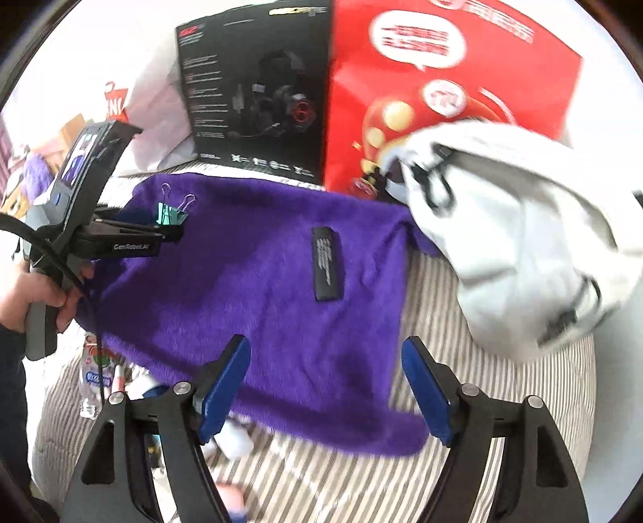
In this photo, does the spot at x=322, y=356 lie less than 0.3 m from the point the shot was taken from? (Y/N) Y
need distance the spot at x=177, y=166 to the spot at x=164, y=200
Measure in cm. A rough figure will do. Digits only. 11
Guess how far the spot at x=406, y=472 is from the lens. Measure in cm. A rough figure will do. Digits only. 14
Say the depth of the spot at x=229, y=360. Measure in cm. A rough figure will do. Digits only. 9
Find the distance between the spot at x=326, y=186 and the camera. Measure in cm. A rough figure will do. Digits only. 29
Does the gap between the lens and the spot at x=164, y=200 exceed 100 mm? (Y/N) Y
